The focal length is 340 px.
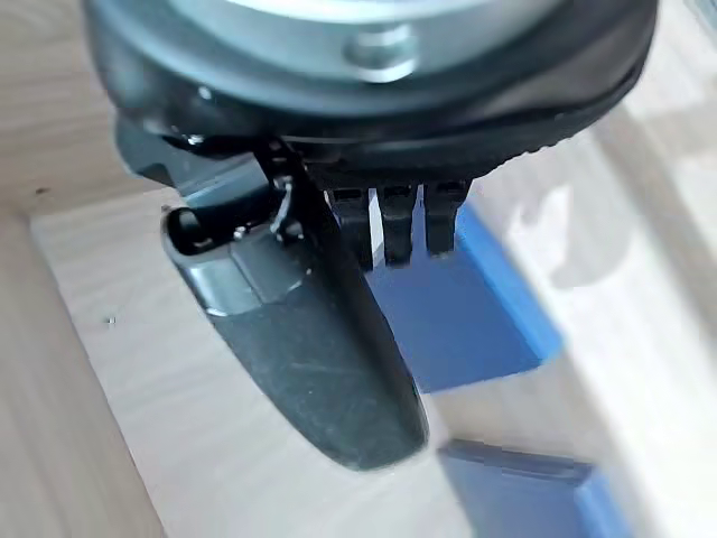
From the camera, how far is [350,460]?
0.263 feet

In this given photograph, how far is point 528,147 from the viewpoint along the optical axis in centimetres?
5.8

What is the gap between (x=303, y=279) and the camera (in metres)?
0.058

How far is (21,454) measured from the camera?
213 mm

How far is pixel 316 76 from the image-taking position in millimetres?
44

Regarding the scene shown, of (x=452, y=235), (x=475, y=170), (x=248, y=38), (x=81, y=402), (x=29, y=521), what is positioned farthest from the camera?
(x=81, y=402)

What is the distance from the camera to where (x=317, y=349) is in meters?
0.064

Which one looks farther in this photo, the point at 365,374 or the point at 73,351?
the point at 73,351

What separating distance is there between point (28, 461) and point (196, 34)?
0.972ft

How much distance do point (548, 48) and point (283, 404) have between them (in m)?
0.074

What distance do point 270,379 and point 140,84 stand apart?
52 millimetres

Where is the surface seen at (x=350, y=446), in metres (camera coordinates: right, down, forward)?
(-0.002, 0.038, 0.078)

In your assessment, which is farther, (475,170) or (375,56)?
(475,170)

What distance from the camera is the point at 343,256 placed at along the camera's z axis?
65mm

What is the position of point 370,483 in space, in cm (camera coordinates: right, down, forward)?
(1.4, 22.2, 37.2)

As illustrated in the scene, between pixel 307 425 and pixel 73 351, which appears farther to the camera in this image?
pixel 73 351

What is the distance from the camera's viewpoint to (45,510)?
0.680 feet

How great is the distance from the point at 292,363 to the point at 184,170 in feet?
0.127

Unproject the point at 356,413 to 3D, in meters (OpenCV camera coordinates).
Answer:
(0.000, 0.029, 0.073)

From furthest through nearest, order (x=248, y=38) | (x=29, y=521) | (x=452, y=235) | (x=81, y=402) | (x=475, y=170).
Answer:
(x=81, y=402) → (x=29, y=521) → (x=452, y=235) → (x=475, y=170) → (x=248, y=38)

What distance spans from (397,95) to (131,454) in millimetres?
414

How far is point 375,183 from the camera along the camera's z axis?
0.248 feet
